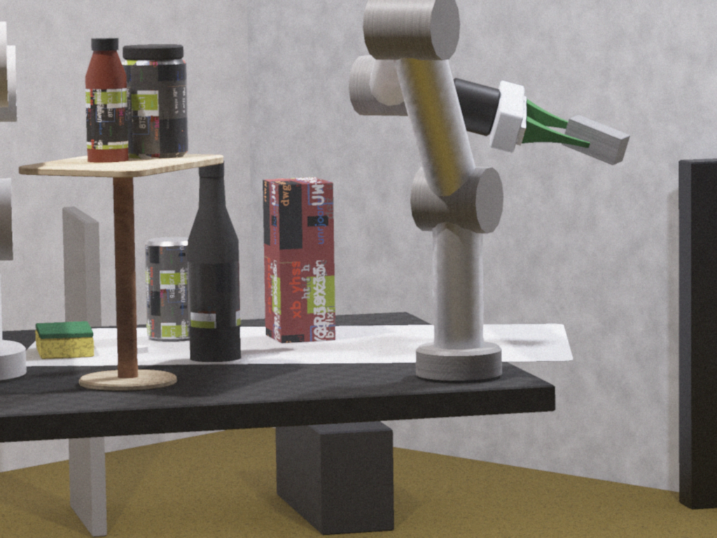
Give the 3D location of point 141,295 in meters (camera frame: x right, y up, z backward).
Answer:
(-0.577, -0.072, -7.591)

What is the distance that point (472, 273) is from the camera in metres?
3.141

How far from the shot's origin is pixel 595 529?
6497 mm

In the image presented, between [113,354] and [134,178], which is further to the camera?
[134,178]

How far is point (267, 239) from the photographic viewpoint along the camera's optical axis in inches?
137.29

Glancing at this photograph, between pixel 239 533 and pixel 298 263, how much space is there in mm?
3131

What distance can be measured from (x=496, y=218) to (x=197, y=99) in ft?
15.046

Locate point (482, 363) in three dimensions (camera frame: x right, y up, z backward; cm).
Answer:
(13.6, -10.4, -313.4)

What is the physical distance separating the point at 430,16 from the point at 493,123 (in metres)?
0.477

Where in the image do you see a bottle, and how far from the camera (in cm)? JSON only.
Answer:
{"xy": [106, 104], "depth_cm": 310.3}

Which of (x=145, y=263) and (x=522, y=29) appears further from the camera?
(x=522, y=29)

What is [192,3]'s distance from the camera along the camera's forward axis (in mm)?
7647

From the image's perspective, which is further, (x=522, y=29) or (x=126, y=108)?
(x=522, y=29)

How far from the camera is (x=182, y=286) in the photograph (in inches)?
136.52

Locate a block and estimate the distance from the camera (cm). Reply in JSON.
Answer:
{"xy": [599, 139], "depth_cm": 346.1}

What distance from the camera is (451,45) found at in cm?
303.2

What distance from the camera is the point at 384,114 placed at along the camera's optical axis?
3.467 m

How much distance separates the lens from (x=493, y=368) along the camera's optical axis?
3.146 m

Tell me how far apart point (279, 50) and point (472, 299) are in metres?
4.634
